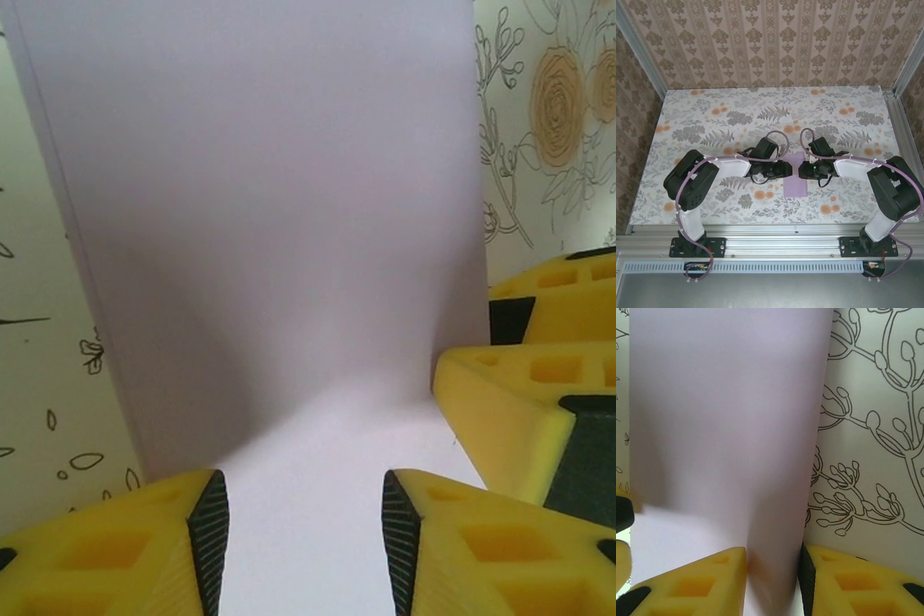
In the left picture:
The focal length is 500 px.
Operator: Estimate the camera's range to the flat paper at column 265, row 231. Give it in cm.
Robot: 9.9 cm
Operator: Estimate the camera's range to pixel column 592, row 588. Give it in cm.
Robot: 5.5 cm
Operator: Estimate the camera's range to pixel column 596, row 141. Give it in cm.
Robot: 19.0 cm
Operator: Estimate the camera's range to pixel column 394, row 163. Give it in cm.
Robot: 11.9 cm
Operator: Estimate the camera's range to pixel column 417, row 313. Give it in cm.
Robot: 13.2 cm
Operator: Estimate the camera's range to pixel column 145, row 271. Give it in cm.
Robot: 8.4 cm
